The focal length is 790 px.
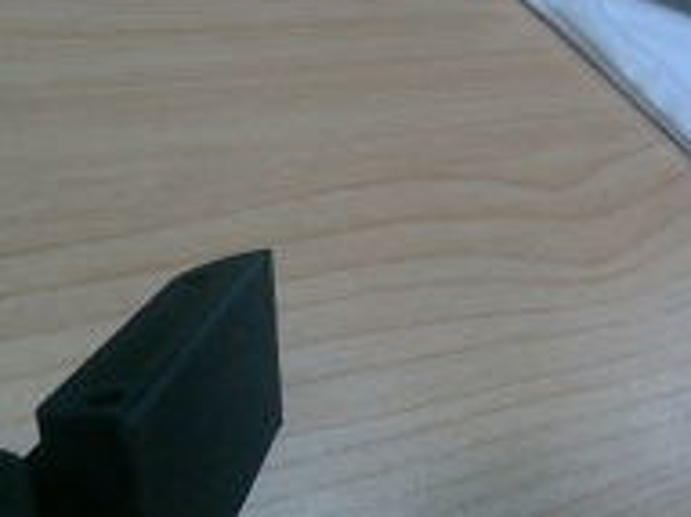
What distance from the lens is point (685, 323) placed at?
0.154 m

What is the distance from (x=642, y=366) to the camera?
0.146 meters

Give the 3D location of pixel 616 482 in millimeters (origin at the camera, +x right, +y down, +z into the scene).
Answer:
(46, 39, 129)

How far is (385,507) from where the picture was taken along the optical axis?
0.128 meters

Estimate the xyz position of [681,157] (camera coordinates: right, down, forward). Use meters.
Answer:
(0.088, -0.026, 0.193)

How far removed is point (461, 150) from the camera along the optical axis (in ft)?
0.631

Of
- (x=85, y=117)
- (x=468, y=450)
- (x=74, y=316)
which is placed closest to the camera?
(x=468, y=450)

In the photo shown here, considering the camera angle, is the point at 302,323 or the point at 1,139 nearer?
the point at 302,323

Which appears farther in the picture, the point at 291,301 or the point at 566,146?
the point at 566,146

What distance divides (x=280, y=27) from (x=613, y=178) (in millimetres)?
107

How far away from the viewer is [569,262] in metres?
0.166

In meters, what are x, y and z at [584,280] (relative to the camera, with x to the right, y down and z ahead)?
(0.051, 0.005, 0.162)

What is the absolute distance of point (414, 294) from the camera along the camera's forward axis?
0.159 metres

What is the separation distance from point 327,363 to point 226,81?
0.095 metres

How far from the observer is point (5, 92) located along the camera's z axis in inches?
8.08

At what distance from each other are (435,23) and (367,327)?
12.1 centimetres

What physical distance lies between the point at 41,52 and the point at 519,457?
16.3 cm

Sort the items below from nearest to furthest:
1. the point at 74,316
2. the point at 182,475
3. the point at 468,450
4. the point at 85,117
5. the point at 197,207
the point at 182,475, the point at 468,450, the point at 74,316, the point at 197,207, the point at 85,117

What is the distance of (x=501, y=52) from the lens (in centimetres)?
22.6

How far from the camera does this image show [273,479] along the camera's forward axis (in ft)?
0.431

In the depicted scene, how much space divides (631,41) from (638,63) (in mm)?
13

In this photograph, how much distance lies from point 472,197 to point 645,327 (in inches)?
1.98
